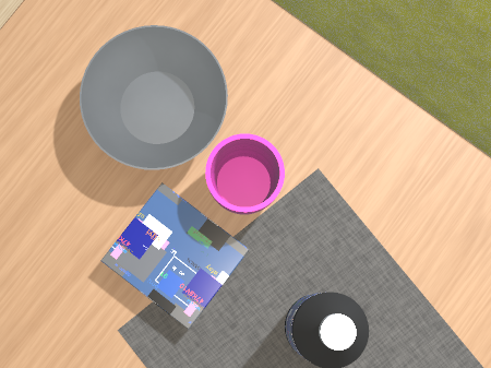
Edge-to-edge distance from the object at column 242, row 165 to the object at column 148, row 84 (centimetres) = 0.9
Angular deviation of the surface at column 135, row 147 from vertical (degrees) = 41
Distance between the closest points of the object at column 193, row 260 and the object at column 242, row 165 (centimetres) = 1.7
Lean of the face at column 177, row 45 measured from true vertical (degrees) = 34
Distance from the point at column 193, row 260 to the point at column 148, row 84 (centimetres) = 19.5
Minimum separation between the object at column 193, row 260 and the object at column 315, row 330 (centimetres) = 6.9
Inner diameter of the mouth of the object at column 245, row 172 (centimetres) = 6.7
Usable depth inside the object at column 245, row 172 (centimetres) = 6.8
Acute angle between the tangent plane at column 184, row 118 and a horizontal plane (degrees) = 1
